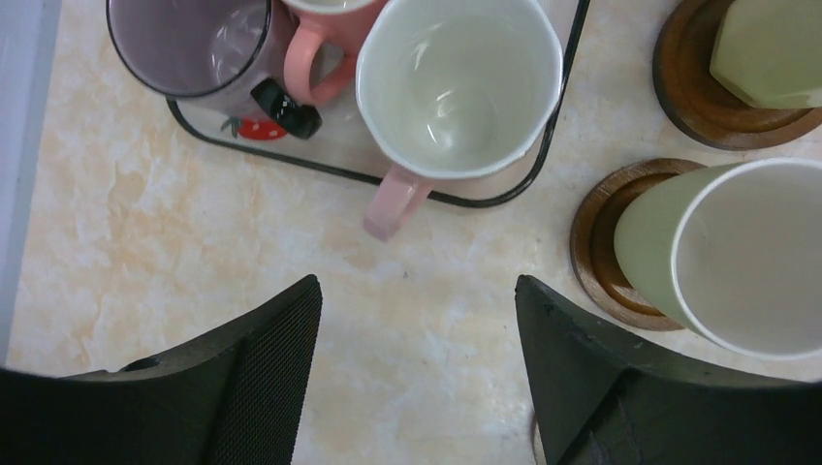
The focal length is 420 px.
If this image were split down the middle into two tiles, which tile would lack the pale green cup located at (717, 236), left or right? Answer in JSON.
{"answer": "left"}
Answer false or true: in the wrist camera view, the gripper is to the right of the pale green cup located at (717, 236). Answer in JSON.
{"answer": "false"}
